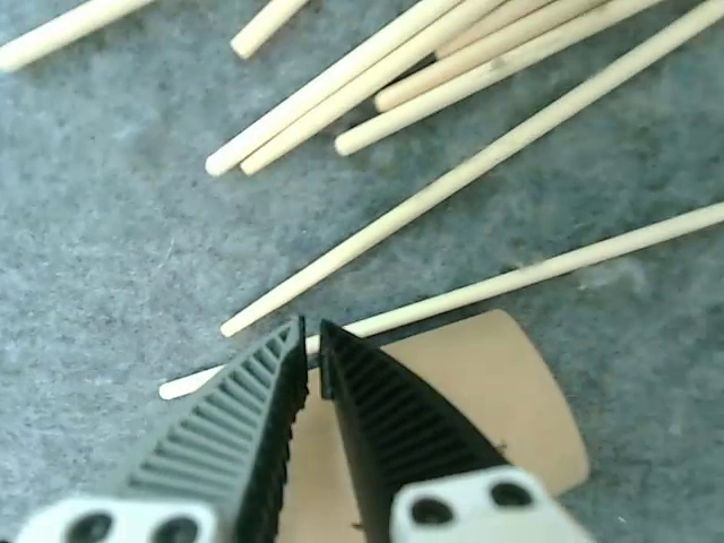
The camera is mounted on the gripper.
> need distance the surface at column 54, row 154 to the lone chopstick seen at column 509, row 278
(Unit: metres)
The distance is about 0.137 metres.
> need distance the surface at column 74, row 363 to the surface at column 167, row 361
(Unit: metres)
The distance is about 0.032 metres.
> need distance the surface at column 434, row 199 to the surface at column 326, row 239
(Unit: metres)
The distance is about 0.034 metres.
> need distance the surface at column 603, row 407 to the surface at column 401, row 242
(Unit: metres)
The distance is about 0.099 metres.
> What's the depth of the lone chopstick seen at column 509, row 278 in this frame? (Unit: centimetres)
About 16.0 centimetres.
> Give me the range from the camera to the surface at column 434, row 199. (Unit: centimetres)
Looks like 14.7 centimetres.
